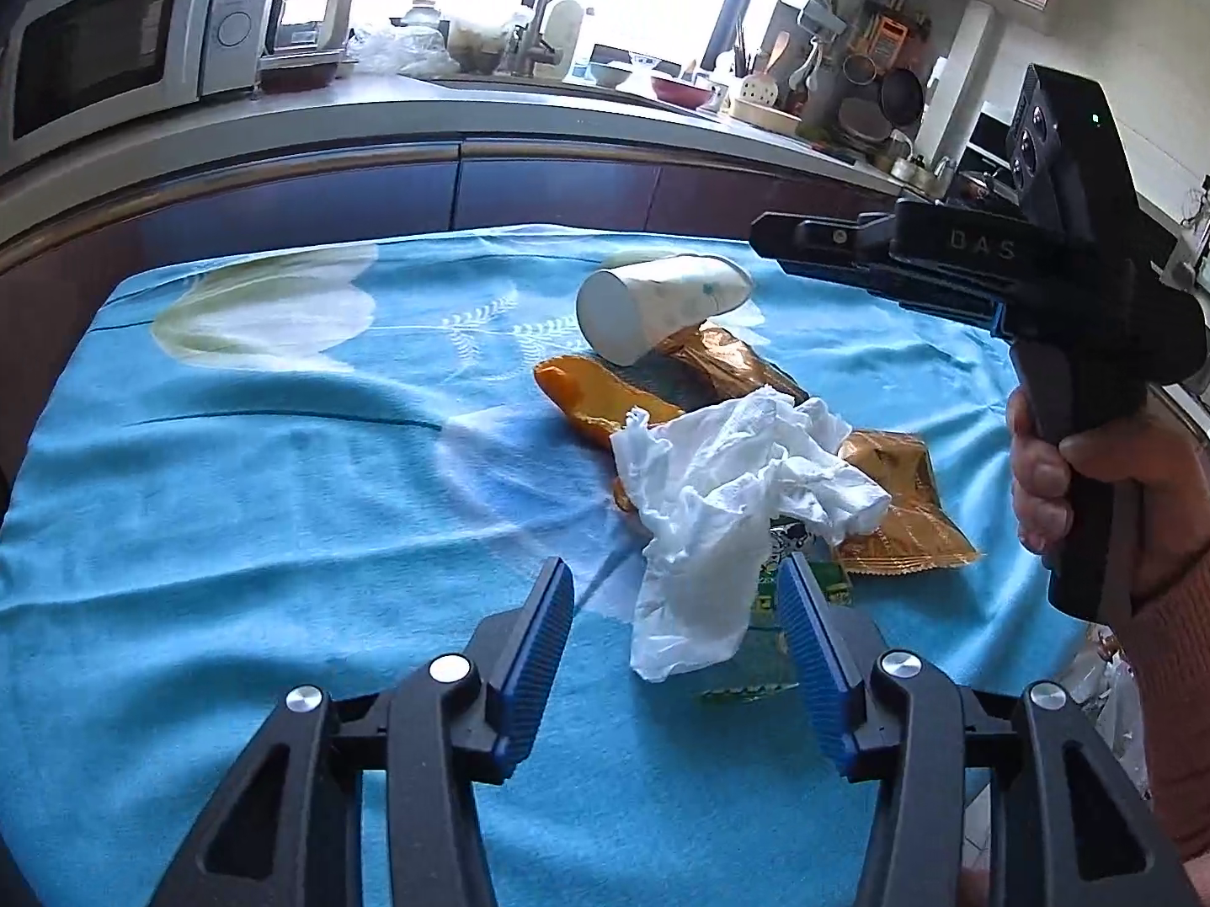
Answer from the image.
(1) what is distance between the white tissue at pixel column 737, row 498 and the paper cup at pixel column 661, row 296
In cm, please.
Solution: Approx. 13.4 cm
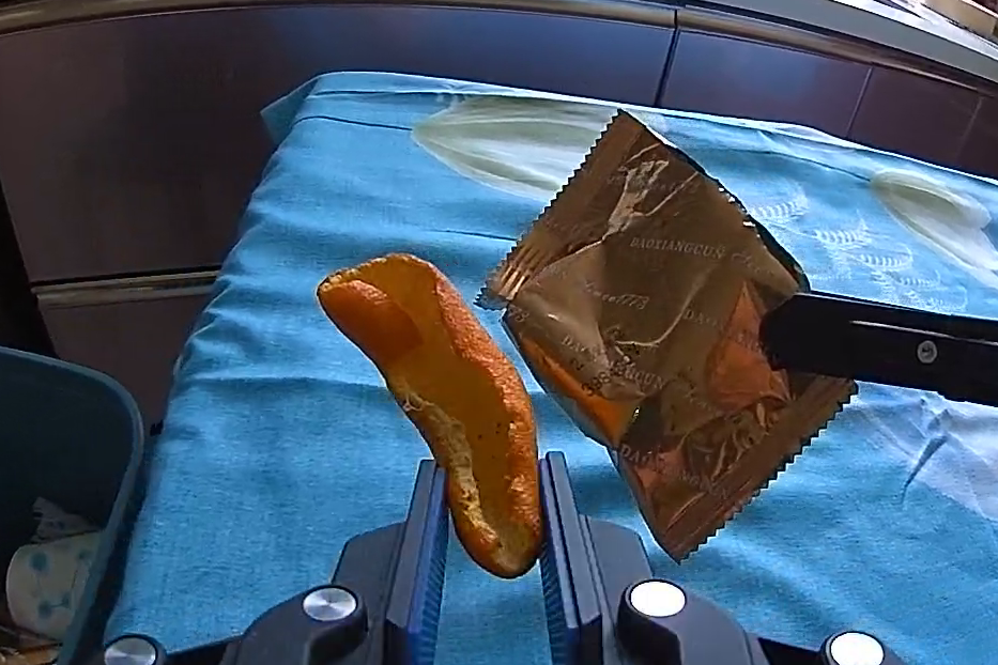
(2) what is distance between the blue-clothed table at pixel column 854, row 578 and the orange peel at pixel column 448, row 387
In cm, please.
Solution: Approx. 15.9 cm
